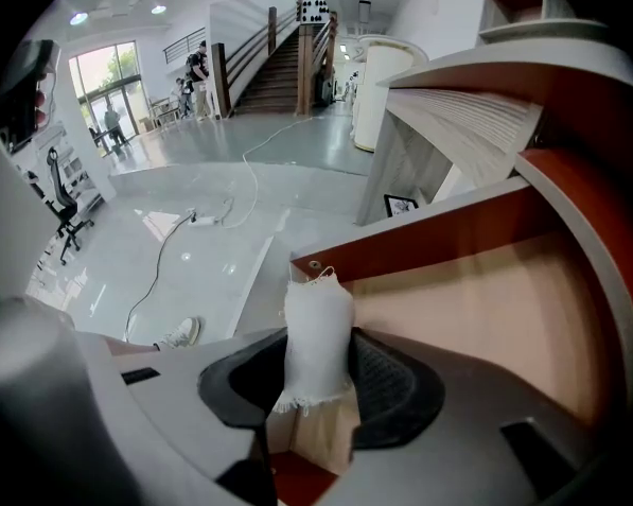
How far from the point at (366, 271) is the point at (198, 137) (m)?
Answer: About 2.223 m apart.
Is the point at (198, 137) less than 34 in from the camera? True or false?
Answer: false
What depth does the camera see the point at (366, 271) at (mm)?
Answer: It's 142 mm away.
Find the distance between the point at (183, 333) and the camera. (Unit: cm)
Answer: That's 49.0 cm.
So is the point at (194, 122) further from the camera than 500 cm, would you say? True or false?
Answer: false
